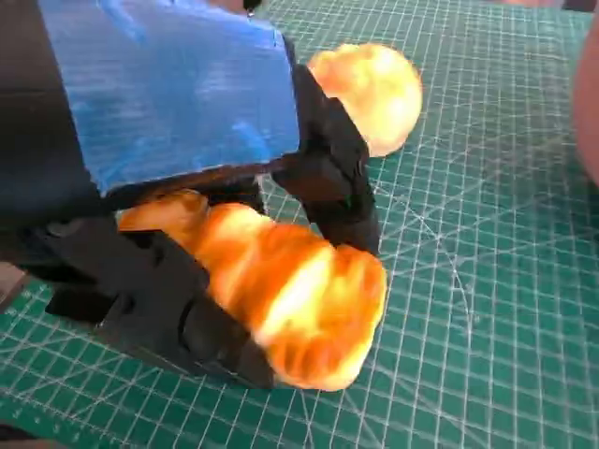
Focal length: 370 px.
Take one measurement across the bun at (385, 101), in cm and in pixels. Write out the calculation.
Physical size ≈ 6.6 cm
Edge pixels: (344, 44), (408, 133)
Apparent size = sqrt((408 - 344)^2 + (133 - 44)^2) = 110 px
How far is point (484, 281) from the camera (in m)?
0.180
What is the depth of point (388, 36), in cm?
32.1
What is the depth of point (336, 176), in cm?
11.5
